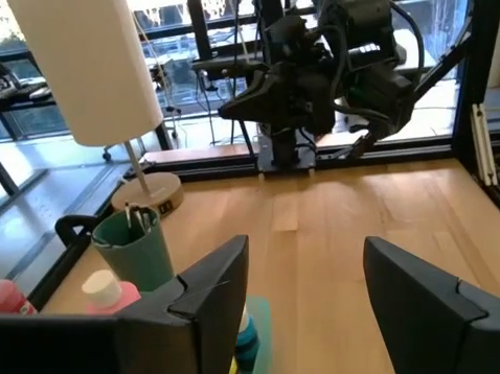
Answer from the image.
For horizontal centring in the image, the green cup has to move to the right.
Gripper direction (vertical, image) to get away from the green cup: up.
